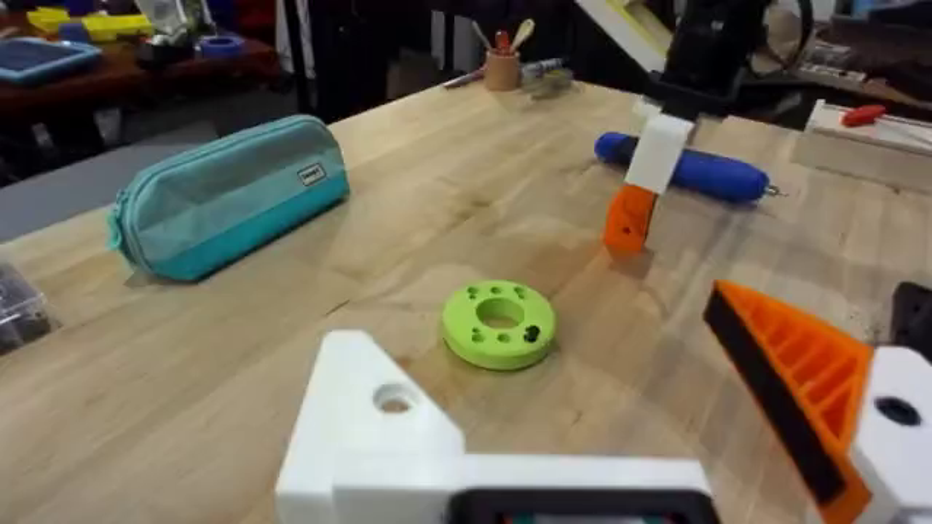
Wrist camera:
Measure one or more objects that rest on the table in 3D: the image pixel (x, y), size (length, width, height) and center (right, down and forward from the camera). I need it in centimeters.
- green round disc: [495, 325], [8.4, 8.2, 2.1], [2.5, 5.2, 41.7] cm

